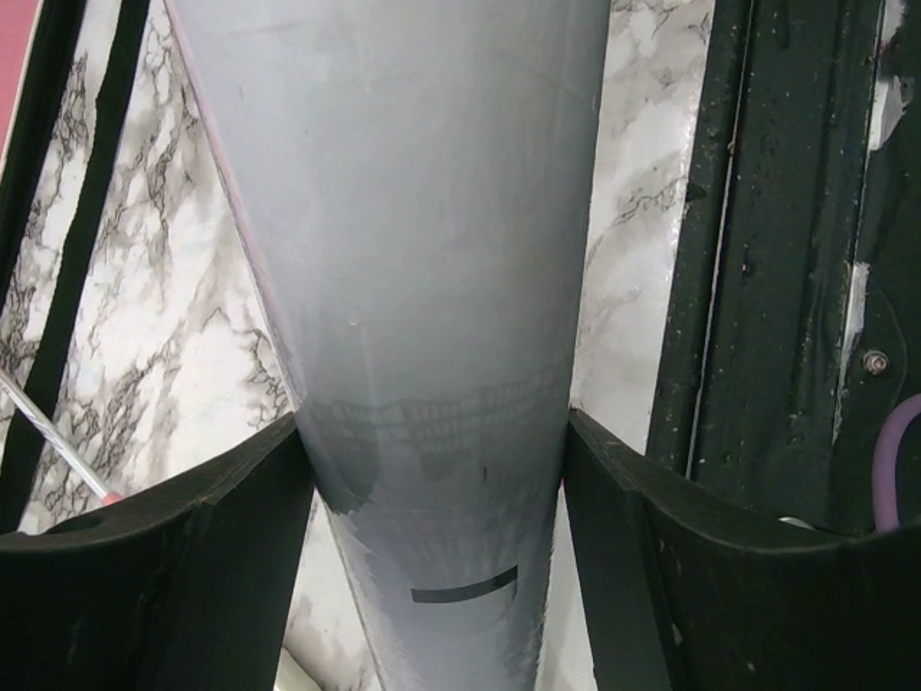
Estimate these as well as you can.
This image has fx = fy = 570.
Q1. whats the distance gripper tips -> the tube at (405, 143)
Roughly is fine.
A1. Close to 9 cm.

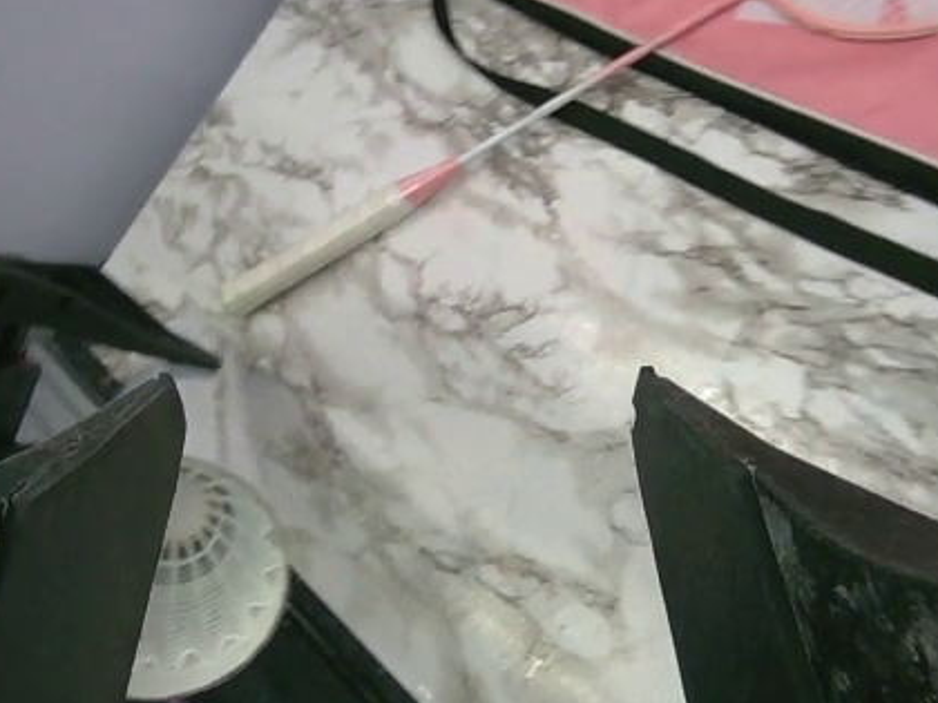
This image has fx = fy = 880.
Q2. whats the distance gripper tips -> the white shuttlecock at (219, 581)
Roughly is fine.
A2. Close to 11 cm.

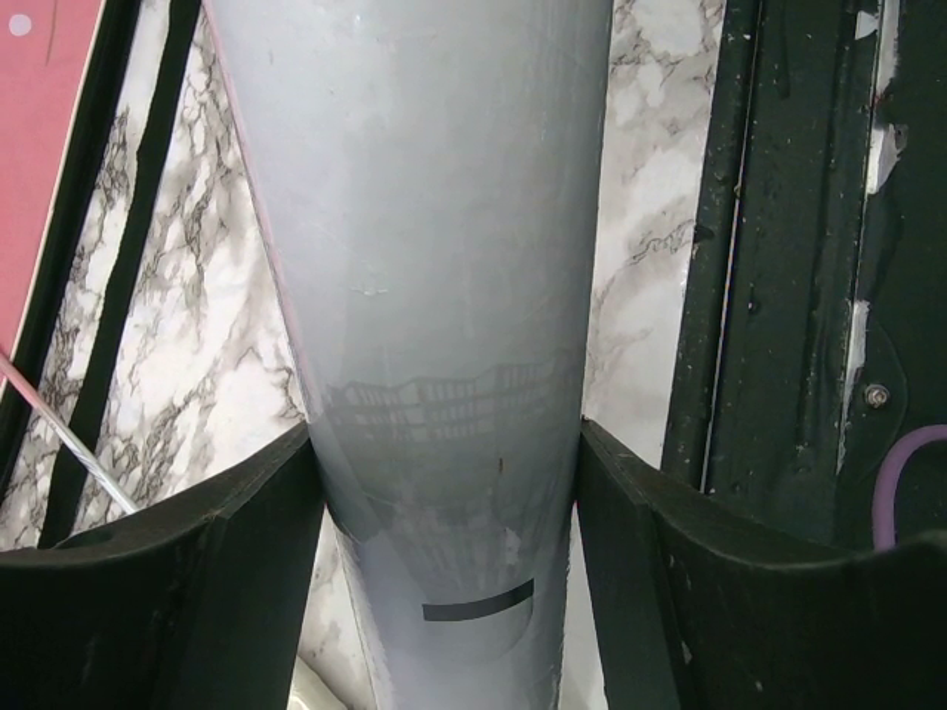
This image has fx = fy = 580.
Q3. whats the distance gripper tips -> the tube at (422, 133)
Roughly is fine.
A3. Close to 9 cm.

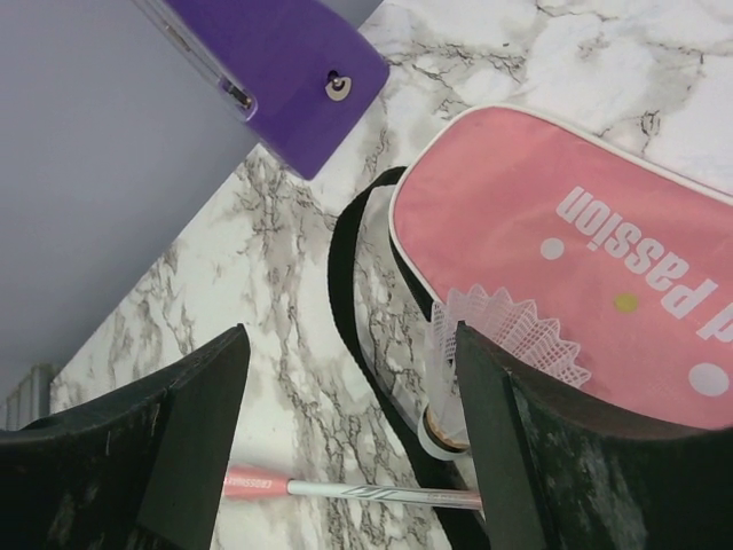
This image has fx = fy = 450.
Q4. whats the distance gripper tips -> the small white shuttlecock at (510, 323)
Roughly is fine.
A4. Close to 7 cm.

